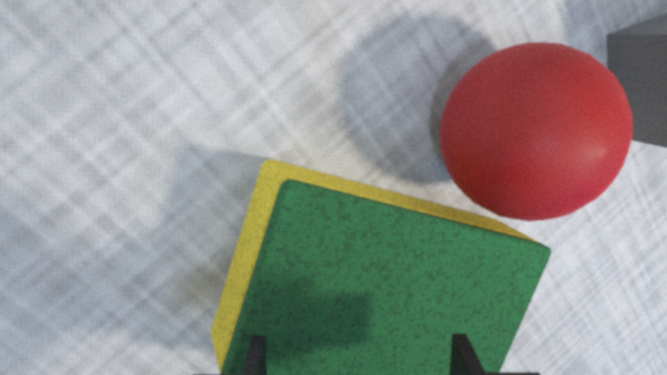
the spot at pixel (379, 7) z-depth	173 millimetres
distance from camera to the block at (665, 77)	192 millimetres
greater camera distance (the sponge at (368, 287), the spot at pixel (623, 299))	the spot at pixel (623, 299)
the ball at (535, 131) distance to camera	144 millimetres
